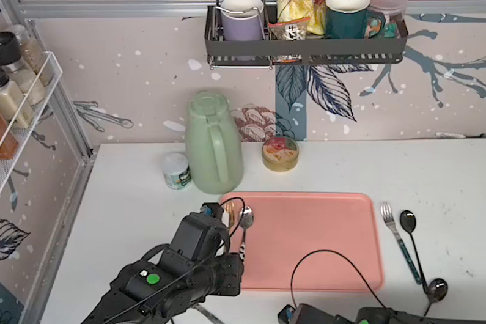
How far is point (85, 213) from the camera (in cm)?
111.5
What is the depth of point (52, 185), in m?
1.169
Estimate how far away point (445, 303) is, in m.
0.933
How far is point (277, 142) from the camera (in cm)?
121.1
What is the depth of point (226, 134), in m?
1.003
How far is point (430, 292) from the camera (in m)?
0.943
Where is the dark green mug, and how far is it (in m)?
(348, 15), 0.810 m
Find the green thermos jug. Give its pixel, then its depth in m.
(214, 142), 0.958 m
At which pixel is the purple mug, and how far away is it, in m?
(243, 14), 0.808 m
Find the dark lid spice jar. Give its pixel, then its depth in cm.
(2, 48), 79.7 cm
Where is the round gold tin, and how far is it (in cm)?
(279, 153), 117.3 cm
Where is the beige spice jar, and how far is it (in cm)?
(2, 93), 77.0 cm
